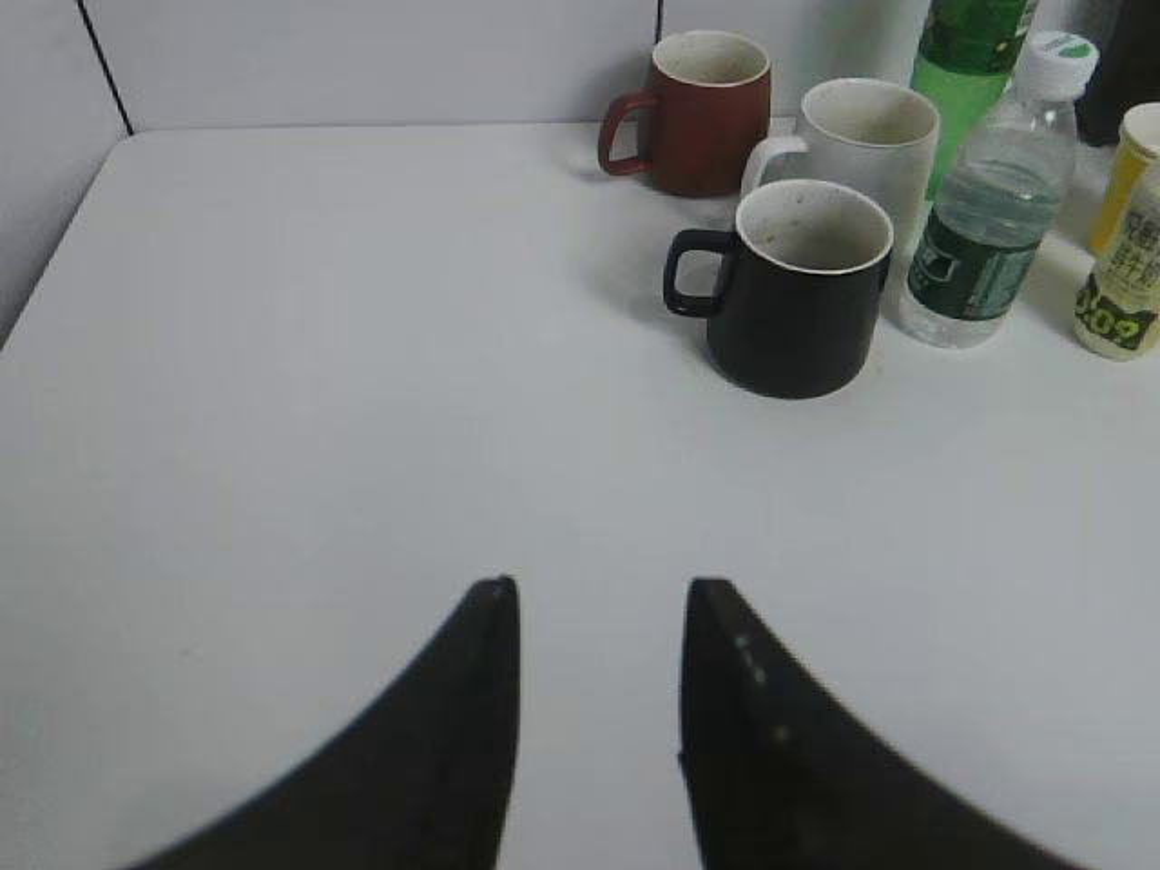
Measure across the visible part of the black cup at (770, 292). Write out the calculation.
True span ≈ 11.5 cm
Endpoints: (749, 389), (796, 180)
Span in the image = √((796 − 749)² + (389 − 180)²) = 214 px
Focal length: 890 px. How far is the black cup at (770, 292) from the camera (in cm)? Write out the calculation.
Depth = focal length × true span ÷ span in the image = 890 × 11.5 ÷ 214 = 47.8 cm
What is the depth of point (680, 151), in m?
0.59
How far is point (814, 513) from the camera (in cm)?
43.3
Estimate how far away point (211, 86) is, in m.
0.64
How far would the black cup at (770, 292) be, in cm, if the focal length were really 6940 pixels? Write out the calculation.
Depth = focal length × true span ÷ span in the image = 6940 × 11.5 ÷ 214 = 372.9 cm
